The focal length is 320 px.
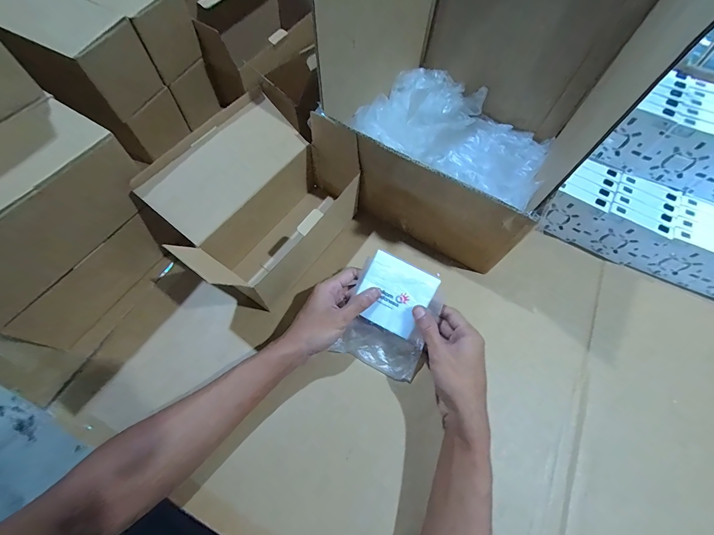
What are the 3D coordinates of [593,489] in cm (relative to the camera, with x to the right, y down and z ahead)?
(28.3, 26.5, 37.8)

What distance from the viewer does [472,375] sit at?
0.34 metres

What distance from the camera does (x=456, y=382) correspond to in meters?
0.33

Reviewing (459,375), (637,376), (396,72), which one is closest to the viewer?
(459,375)

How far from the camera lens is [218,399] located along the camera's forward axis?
34.1cm

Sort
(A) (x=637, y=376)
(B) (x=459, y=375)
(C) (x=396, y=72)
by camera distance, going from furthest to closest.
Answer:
(C) (x=396, y=72) > (A) (x=637, y=376) > (B) (x=459, y=375)

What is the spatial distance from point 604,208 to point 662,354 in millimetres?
226

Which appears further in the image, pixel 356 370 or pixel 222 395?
pixel 356 370

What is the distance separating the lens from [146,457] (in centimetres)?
30.9

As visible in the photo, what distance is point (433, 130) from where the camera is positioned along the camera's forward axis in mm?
487

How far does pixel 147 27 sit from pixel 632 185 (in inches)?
27.99

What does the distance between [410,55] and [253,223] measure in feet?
1.26

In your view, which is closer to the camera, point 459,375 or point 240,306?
point 459,375

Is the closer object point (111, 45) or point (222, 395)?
point (222, 395)

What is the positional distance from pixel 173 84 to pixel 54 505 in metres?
0.54

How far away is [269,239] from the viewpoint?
50.2 cm

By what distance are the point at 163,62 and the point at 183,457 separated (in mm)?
526

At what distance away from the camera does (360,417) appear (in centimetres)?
39.3

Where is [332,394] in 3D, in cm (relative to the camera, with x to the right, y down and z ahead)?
(-3.1, 16.2, 40.4)

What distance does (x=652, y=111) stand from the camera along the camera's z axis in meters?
0.41

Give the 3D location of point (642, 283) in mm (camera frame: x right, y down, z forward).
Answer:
(442, 25, 491)

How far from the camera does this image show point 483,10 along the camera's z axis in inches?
18.95

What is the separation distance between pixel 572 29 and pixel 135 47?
1.960 feet
